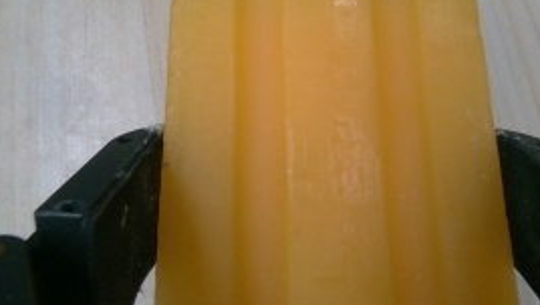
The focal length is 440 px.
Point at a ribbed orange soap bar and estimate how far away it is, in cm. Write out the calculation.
Location: (335, 259)
Edge pixels: (164, 160), (496, 160)
Apparent span = 496 − 164 = 332 px
Actual span ≈ 6.4 cm
Distance from the camera = focal length × actual span / apparent span = 440 × 6.4 / 332 = 8.5 cm
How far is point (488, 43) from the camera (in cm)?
19.4
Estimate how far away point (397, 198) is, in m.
0.081
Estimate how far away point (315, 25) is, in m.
0.088
